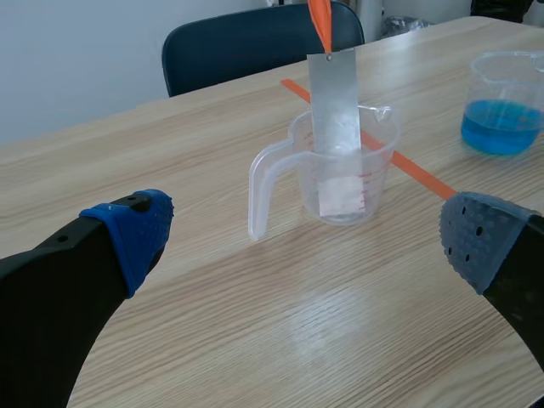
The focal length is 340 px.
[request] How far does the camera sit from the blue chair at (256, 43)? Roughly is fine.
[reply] 73 centimeters
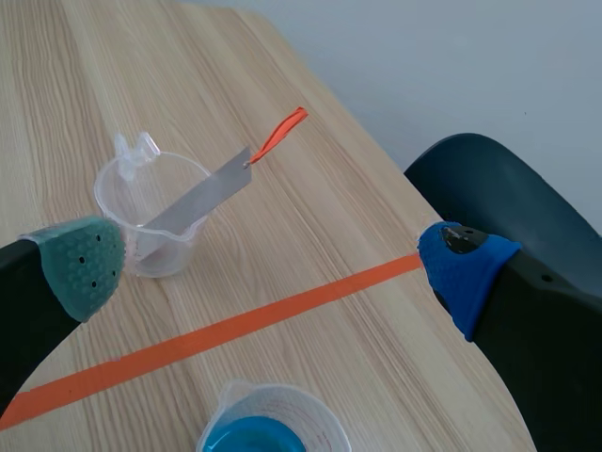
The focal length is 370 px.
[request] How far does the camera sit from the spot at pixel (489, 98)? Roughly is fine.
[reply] 98 centimeters
